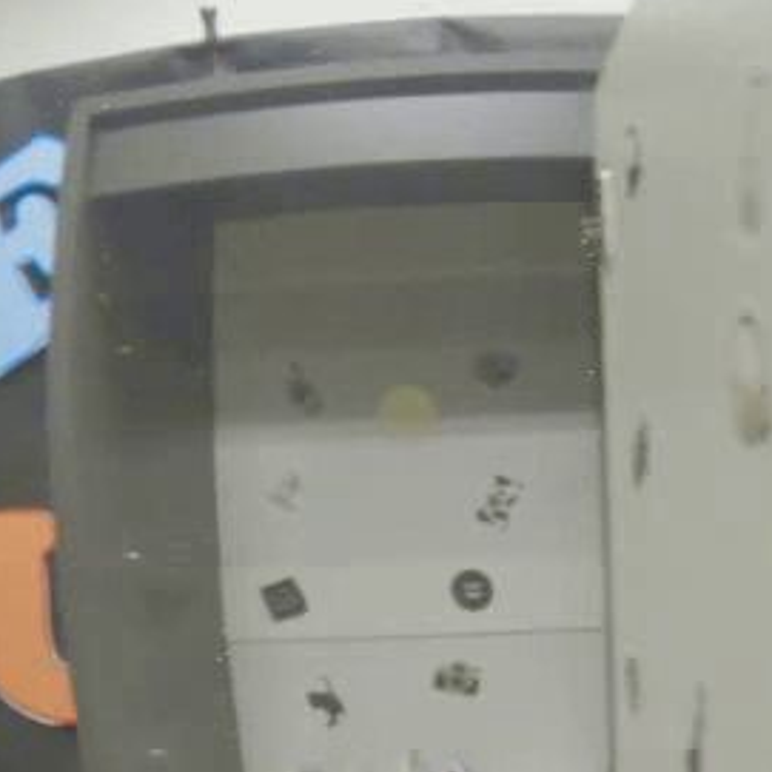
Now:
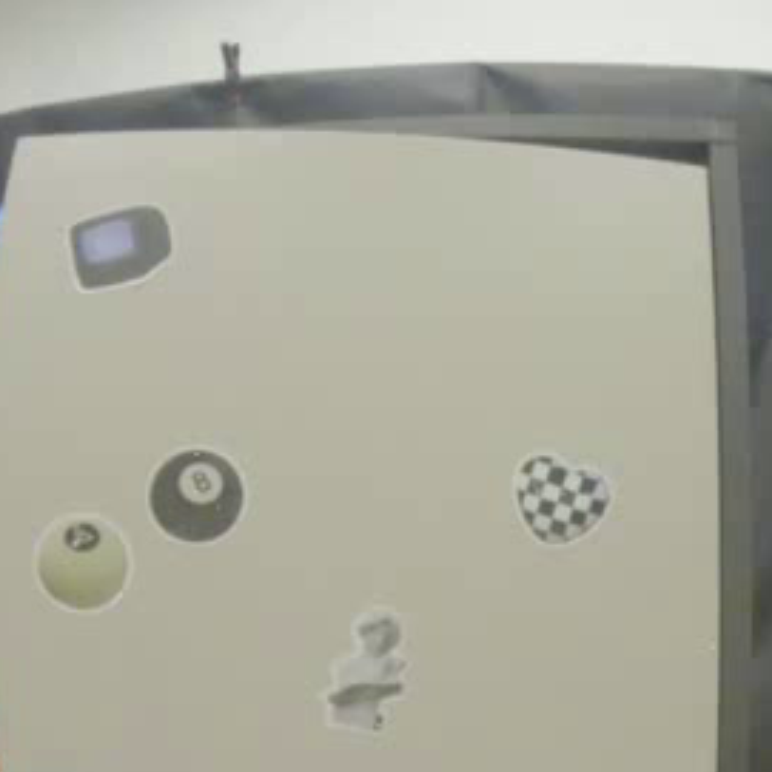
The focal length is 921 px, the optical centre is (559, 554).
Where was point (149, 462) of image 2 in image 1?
moved
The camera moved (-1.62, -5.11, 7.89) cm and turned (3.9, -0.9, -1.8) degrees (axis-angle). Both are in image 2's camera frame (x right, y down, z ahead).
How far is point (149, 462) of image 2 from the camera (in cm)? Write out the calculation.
Match in image 1: it moved, so can't triangulate
Depth by eye ≈ 35.8 cm
